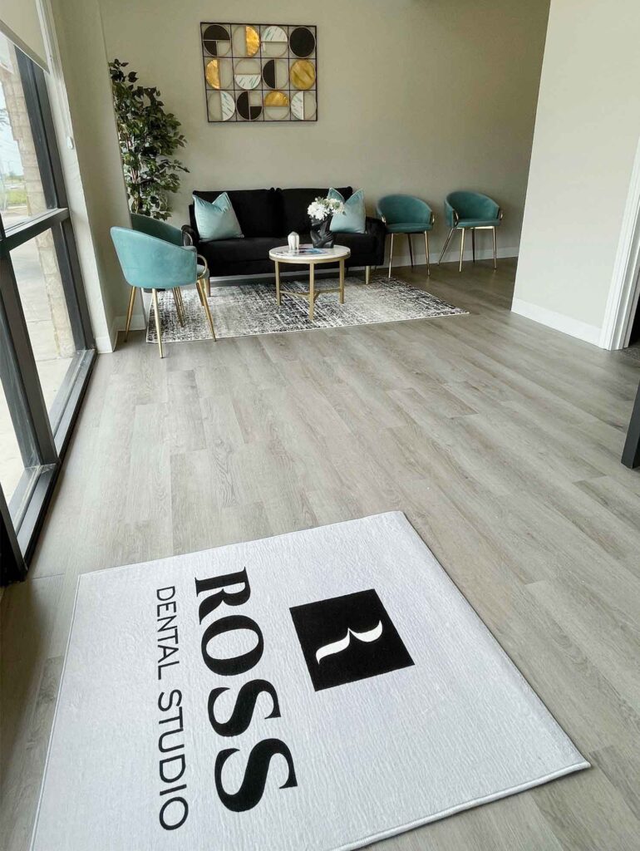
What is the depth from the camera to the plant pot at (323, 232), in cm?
490.2
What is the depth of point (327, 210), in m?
4.820
